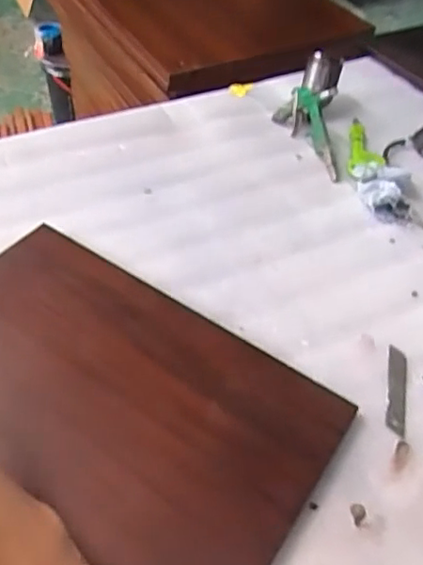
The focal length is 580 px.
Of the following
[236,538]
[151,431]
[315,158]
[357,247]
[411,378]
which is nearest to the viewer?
[236,538]

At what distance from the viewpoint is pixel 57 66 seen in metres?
2.076

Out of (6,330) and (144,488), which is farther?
(6,330)

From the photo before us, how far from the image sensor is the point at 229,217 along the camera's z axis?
0.780m

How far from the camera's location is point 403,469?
0.555 metres

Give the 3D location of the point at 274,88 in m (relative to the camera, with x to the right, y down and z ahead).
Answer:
(0.111, -0.341, 1.008)

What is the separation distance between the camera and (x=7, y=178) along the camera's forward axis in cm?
81.8

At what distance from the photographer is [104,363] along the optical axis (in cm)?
59.8

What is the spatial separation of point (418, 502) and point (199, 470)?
7.44 inches

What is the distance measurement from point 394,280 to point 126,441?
0.364m

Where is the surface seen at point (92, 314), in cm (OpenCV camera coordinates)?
(-13.0, 3.5, 63.8)

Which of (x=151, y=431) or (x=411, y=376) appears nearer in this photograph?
(x=151, y=431)

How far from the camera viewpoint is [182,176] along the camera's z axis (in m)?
0.825

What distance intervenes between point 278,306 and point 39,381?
0.888ft

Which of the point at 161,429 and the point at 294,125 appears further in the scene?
the point at 294,125

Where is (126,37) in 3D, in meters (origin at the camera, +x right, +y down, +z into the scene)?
(-0.228, -0.660, 1.509)

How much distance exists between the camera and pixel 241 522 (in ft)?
1.654

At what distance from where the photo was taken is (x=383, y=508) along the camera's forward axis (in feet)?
1.744

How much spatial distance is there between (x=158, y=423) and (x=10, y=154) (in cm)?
51.7

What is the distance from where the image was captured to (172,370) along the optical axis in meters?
0.595

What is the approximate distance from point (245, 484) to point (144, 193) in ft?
1.395

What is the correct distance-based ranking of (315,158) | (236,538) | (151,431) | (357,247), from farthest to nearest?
(315,158) > (357,247) > (151,431) > (236,538)

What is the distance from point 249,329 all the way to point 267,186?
0.859 feet
